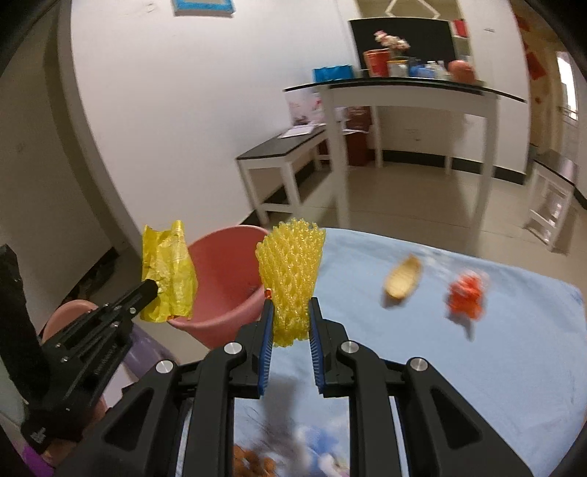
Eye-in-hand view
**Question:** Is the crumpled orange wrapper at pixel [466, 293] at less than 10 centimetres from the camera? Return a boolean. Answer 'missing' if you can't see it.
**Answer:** false

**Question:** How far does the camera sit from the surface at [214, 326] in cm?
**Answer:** 25.7 centimetres

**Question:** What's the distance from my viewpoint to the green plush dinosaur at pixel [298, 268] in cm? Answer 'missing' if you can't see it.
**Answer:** missing

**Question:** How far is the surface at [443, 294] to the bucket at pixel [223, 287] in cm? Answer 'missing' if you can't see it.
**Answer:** 41.7 centimetres

